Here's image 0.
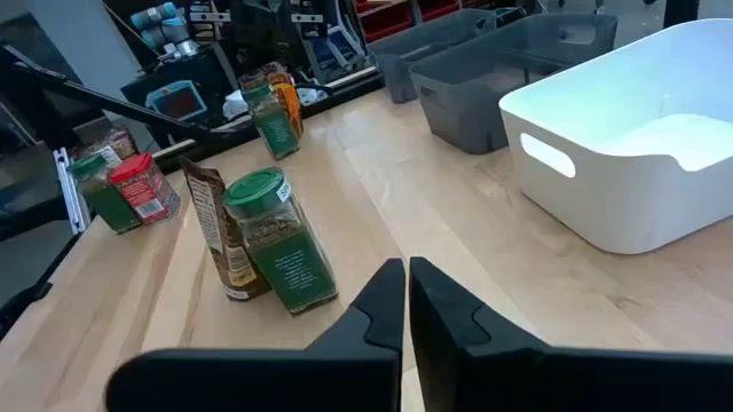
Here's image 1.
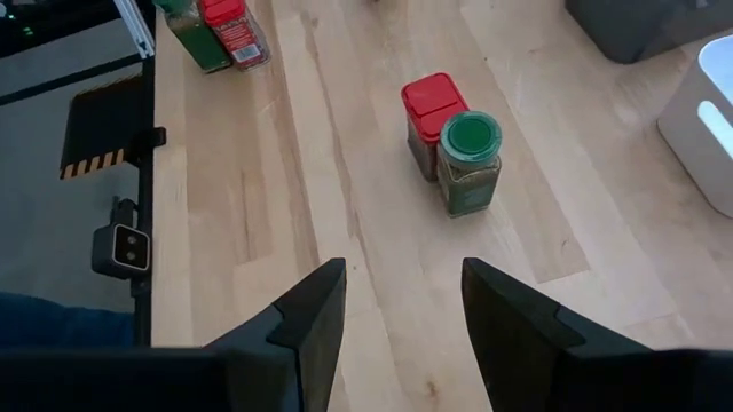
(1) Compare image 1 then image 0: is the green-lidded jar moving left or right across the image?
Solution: left
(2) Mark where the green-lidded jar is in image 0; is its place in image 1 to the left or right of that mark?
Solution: right
